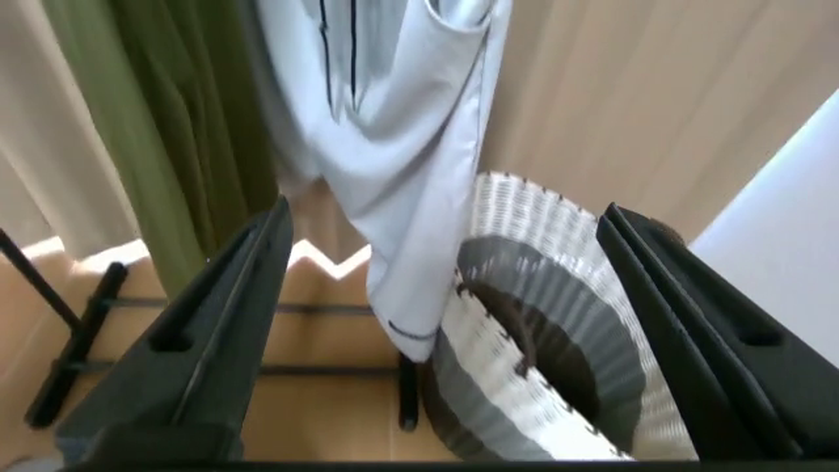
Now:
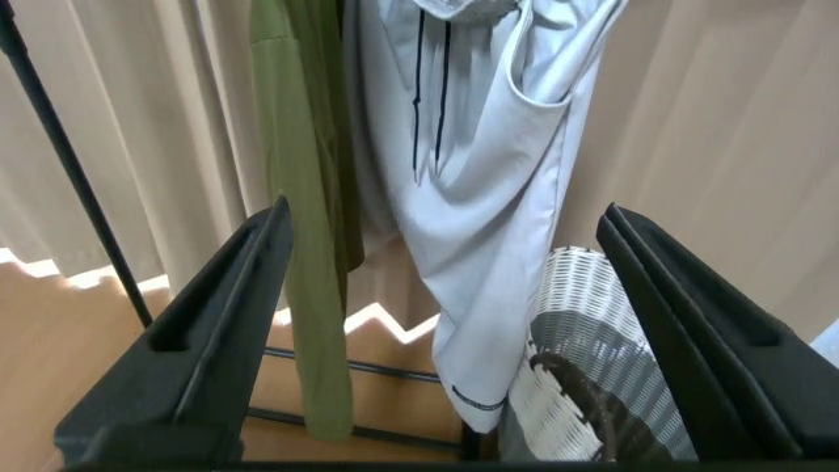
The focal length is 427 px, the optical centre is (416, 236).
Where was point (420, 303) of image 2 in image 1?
[348, 237]
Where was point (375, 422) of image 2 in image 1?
[315, 359]
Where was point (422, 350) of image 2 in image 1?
[356, 285]
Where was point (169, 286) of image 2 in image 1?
[64, 249]
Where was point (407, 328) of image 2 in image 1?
[337, 262]
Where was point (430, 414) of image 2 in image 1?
[366, 345]
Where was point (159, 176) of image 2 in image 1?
[23, 123]
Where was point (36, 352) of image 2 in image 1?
out of view
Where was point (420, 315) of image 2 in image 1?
[349, 248]
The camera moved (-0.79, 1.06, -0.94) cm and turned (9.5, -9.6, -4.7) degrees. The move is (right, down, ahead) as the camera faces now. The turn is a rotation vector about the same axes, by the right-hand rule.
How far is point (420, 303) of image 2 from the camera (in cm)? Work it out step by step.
Match in image 1: (348, 237)
Lens distortion: small
Without the rotation = (348, 237) rotated by (-9.5, 9.6, 4.7) degrees = (417, 305)
Parallax in x = 417 - 420 = -3 px, too small to triangulate
Depth ~ 115.4 cm
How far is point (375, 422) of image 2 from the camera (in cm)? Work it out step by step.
Match in image 1: (315, 359)
Lens distortion: small
Without the rotation = (315, 359) rotated by (-9.5, 9.6, 4.7) degrees = (372, 429)
Parallax in y = 429 - 422 = 7 px, too small to triangulate
Depth ~ 93.2 cm
